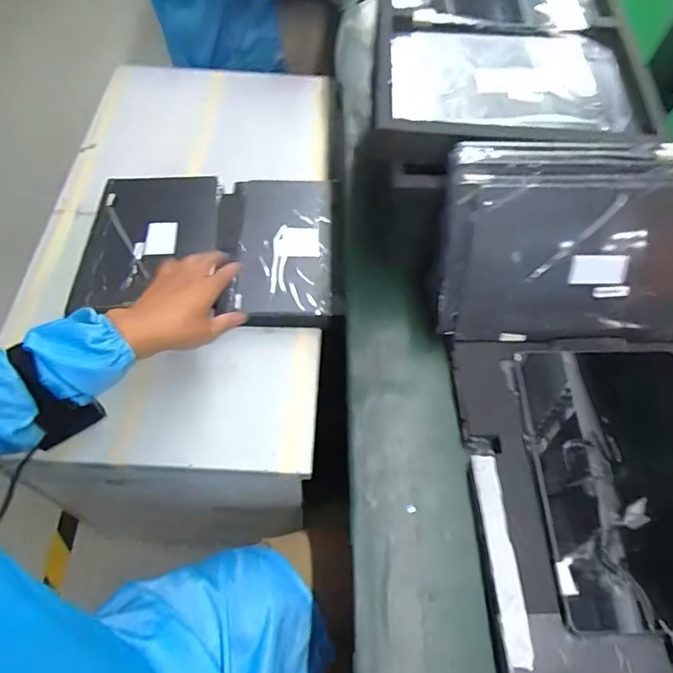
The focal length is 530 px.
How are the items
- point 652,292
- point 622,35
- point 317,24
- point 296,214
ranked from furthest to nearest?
point 317,24 > point 296,214 > point 622,35 > point 652,292

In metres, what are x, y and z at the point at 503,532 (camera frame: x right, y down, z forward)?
(0.150, 0.175, 0.471)

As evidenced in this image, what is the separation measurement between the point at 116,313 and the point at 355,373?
25.5 cm

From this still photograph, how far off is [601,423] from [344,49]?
735mm

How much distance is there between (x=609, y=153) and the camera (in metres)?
0.487

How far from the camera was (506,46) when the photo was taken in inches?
24.03

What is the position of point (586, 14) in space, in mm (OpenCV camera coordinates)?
(304, -393, 640)

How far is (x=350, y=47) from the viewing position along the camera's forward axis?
2.875 ft

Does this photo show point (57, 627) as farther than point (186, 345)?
No

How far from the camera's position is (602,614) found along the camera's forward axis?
42.5cm

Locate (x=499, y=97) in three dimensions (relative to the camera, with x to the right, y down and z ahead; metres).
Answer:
(0.176, -0.259, 0.570)

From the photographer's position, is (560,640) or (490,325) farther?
(490,325)

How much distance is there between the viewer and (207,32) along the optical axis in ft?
3.854

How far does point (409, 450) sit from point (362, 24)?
71.1cm

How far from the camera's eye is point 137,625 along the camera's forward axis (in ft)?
1.874

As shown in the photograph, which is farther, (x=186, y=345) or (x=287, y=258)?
(x=287, y=258)

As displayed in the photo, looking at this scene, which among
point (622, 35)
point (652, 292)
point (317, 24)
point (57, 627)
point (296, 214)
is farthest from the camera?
point (317, 24)

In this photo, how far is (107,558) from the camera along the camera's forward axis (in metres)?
1.077

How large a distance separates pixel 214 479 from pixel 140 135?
0.601 metres

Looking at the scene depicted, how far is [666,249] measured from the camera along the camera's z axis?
0.502m

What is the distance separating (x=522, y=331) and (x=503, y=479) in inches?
6.28

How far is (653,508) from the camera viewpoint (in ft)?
2.348

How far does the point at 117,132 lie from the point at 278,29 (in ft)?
1.578
